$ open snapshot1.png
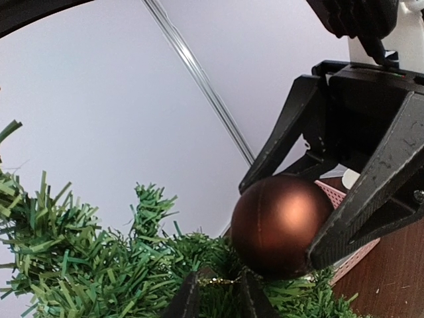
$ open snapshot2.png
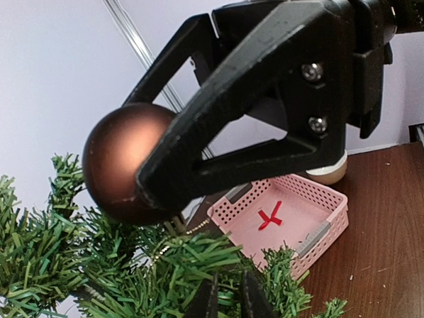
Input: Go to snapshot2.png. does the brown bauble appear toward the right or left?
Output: left
